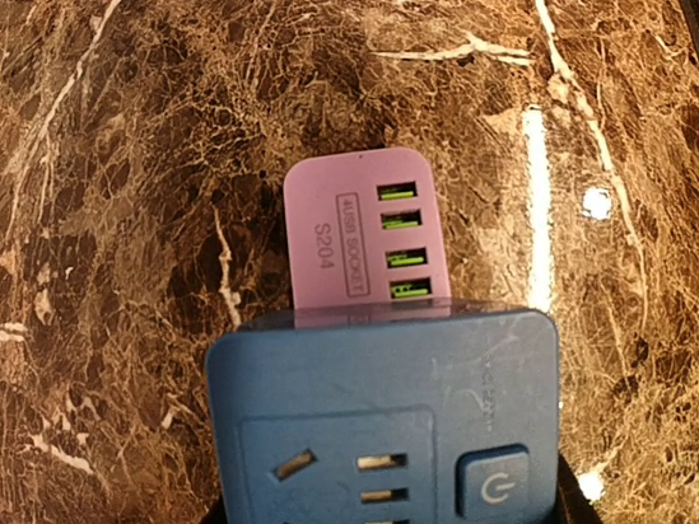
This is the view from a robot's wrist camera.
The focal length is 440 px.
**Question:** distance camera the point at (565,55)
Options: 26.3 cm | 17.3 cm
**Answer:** 17.3 cm

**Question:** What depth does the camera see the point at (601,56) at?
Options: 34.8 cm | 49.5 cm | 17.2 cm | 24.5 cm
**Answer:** 17.2 cm

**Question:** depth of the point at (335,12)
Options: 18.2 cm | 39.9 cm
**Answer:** 18.2 cm

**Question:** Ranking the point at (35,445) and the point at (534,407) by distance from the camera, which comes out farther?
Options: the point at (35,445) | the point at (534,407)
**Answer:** the point at (35,445)

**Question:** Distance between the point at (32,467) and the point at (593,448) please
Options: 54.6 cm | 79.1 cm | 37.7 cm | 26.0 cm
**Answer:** 26.0 cm

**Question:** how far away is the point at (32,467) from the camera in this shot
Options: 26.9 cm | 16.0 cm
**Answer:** 16.0 cm

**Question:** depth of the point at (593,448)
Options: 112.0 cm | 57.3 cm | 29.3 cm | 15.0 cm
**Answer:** 15.0 cm

